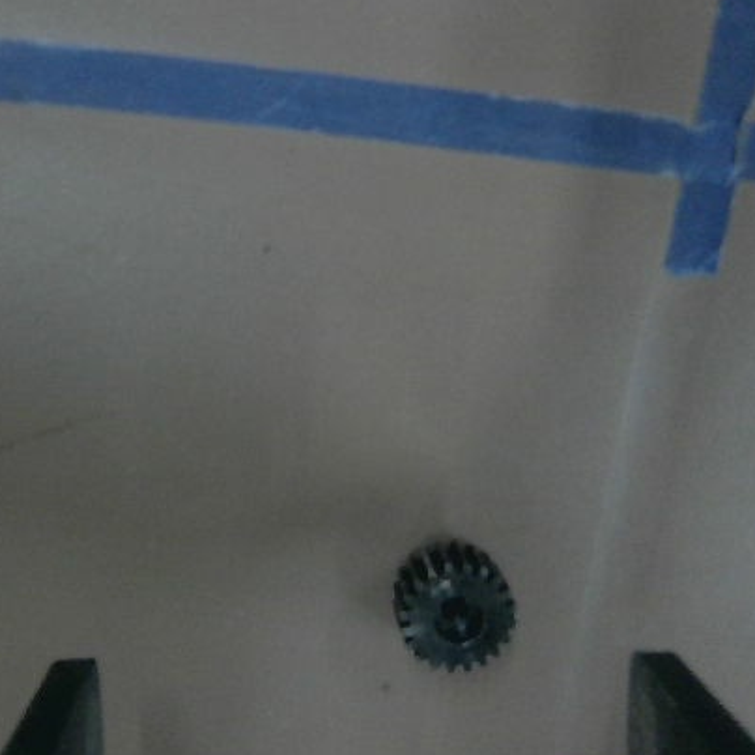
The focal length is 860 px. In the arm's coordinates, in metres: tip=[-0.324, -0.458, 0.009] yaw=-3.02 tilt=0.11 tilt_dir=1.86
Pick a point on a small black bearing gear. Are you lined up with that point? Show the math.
Small black bearing gear: pixel (455, 602)
Going straight down, the gripper lands at: (353, 643)
Offset right in the picture ≈ 0.018 m
Offset up in the picture ≈ 0.011 m
Picture right, in the arm's axes = (cos(yaw), sin(yaw)) = (cos(-3.02), sin(-3.02)) = (-0.993, -0.121)
Picture up, in the arm's axes = (-sin(yaw), cos(yaw)) = (0.121, -0.993)
Move = offset right × picture right + offset up × picture up = 0.018 × (-0.993, -0.121) + 0.011 × (0.121, -0.993) = (-0.017, -0.013) m
Target = tip + move = (-0.324, -0.458) + (-0.017, -0.013) = (-0.341, -0.471) m
Length of the move = √((-0.017)² + (-0.013)²) = 0.021 m
Lined up (within 0.02 m)? 0.021 ≥ 0.02, so no
